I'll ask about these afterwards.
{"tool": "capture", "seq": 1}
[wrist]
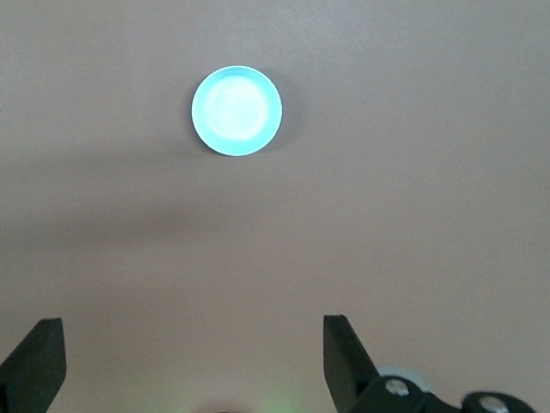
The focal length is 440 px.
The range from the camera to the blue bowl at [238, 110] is 612 mm.
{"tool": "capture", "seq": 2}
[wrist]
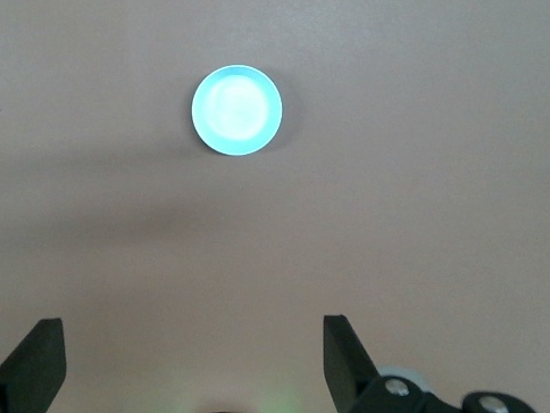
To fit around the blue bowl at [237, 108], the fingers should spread 123 mm.
